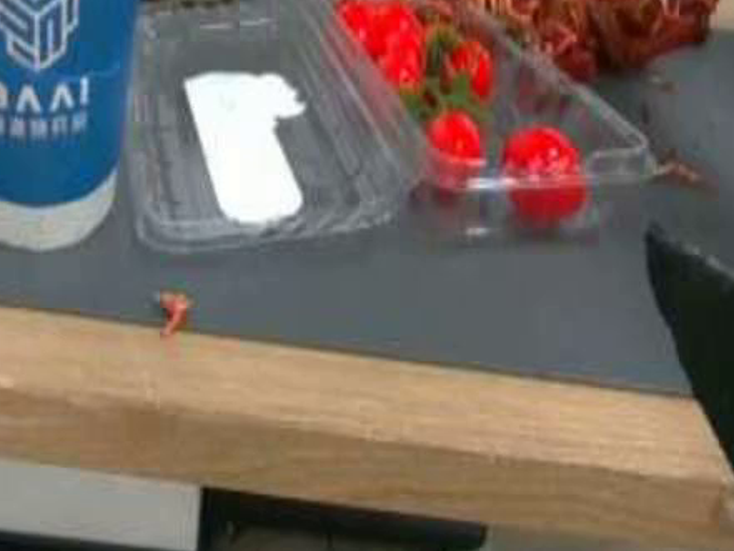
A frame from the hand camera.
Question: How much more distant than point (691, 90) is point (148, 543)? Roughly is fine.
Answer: Approximately 25 in.

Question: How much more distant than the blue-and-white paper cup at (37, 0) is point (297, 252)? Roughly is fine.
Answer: Approximately 3 in.

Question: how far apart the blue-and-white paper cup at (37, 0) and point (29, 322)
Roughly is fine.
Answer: It's about 3 in.

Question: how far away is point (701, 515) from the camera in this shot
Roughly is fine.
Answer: Around 10 in.

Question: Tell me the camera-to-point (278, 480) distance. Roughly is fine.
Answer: Point (278, 480) sits about 10 in away.

